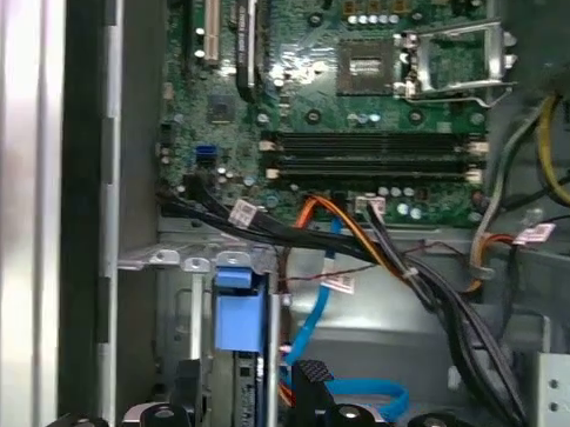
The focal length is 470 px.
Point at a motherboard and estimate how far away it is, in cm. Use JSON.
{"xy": [336, 61], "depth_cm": 35.7}
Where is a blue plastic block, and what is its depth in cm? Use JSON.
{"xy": [237, 313], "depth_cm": 22.6}
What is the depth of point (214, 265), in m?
0.230
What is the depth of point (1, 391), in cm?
41.9
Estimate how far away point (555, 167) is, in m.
0.342
